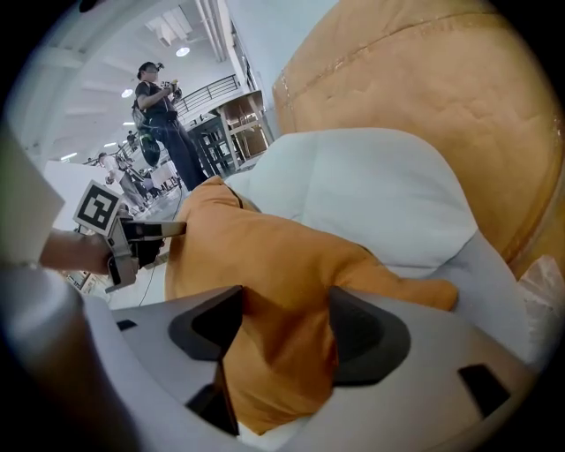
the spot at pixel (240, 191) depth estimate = 397 mm
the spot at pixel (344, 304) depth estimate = 65 mm
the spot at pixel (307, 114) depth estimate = 674 mm
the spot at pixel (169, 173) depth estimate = 3159 mm
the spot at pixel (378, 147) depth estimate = 139 mm
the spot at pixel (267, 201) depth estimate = 321 mm
